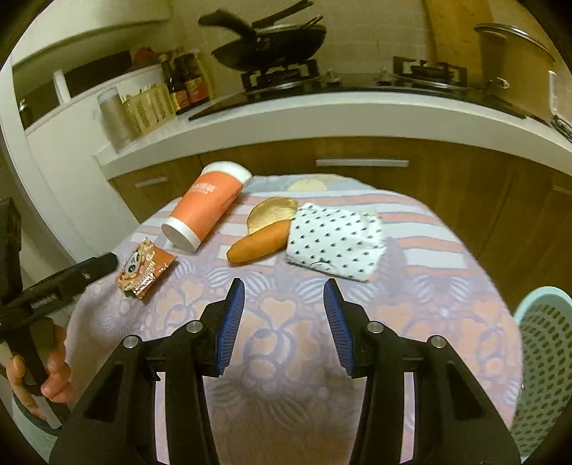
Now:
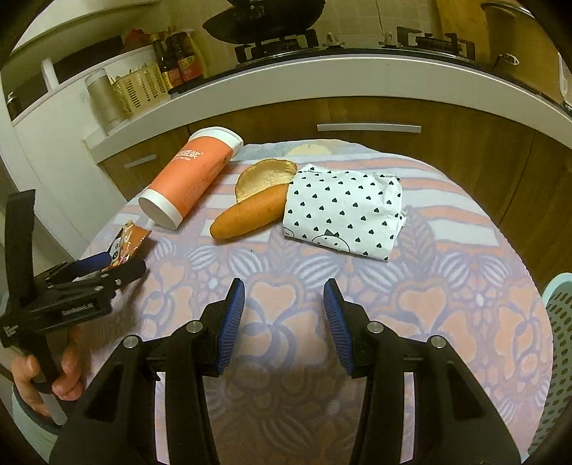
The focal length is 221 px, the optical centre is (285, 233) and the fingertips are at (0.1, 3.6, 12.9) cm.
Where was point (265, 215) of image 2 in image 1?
[272, 245]
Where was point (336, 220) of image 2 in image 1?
[328, 250]
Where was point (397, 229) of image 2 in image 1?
[376, 258]
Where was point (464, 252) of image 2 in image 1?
[433, 274]
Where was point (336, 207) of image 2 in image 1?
[329, 240]
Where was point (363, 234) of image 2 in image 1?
[349, 261]
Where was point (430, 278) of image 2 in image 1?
[401, 295]
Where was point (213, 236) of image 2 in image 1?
[229, 260]
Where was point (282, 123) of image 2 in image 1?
[284, 155]
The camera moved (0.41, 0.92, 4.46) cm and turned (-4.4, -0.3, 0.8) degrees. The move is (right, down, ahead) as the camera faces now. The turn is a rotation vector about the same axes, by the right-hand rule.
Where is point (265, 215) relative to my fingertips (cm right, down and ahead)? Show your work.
In image 1: (272, 245)
Lens distortion: small
With the camera's turn undone = (272, 245) rotated by (4.4, 0.3, -0.8) degrees = (273, 228)
Shift in y = 228 − 215 = 13 px
Pixels from centre = 228 − 233 = -5 px
Depth = (focal length × move down − pixels from centre × move ahead) ÷ shift = (221 × 0.92 − (-5) × 4.46) ÷ 13 = (203.32 − (-22.3)) ÷ 13 = 225.62 ÷ 13 = 17.4 cm
Right of the camera = (x − centre x) × depth ÷ focal length = (265 − 285) × 17.4 ÷ 221 = -1.6 cm
Down from the camera = (y − centre y) × depth ÷ focal length = (215 − 233) × 17.4 ÷ 221 = -1.4 cm
From the fingertips = (right, down, depth) − fingertips = (-1.6, -1.4, 17.4) − (0.1, 3.6, 12.9) = (-1.7, -5.0, 4.5) cm
If I closed now, would that point be between the fingertips? no
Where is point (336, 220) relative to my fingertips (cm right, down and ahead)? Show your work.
In image 1: (328, 250)
Lens distortion: too large to triangulate
Estimated depth ≈ 15.0 cm
Right of the camera = (x − centre x) × depth ÷ focal length = (336 − 285) × 15.0 ÷ 221 = 3.5 cm
Down from the camera = (y − centre y) × depth ÷ focal length = (220 − 233) × 15.0 ÷ 221 = -0.9 cm
From the fingertips = (right, down, depth) − fingertips = (3.5, -0.9, 15.0) − (0.1, 3.6, 12.9) = (3.4, -4.5, 2.1) cm
If I closed now, would that point be between the fingertips? no
